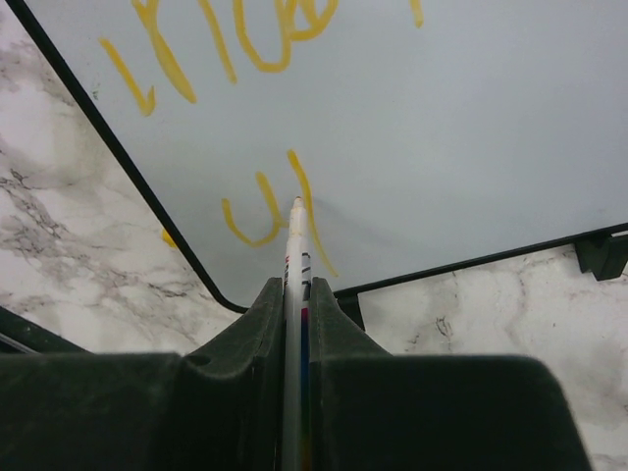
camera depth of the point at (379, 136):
17cm
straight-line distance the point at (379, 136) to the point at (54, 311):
28cm
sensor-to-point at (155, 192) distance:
19cm
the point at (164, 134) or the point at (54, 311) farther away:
the point at (54, 311)
